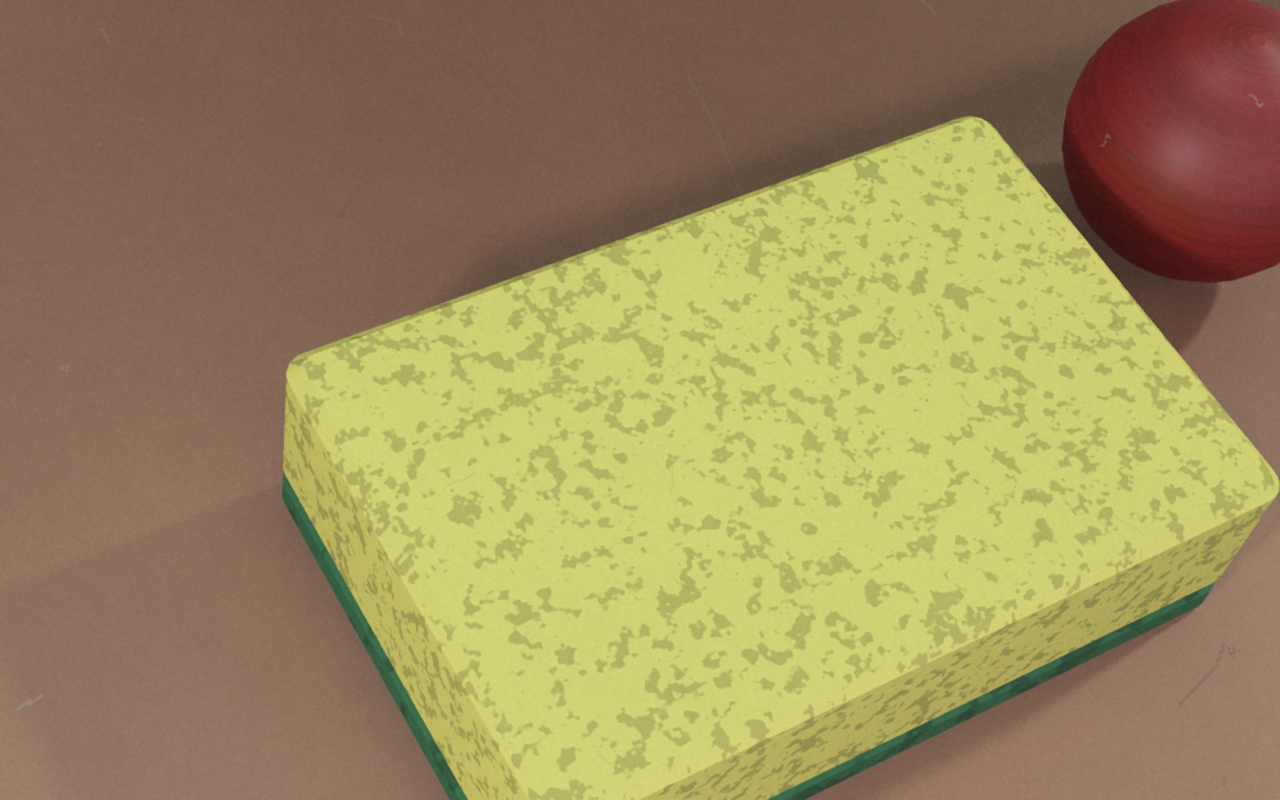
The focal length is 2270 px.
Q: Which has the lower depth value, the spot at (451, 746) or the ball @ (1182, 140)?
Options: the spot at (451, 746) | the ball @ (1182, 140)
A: the spot at (451, 746)
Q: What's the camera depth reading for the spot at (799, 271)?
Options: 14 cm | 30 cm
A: 30 cm
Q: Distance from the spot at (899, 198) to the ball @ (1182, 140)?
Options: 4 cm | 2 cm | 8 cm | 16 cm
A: 4 cm
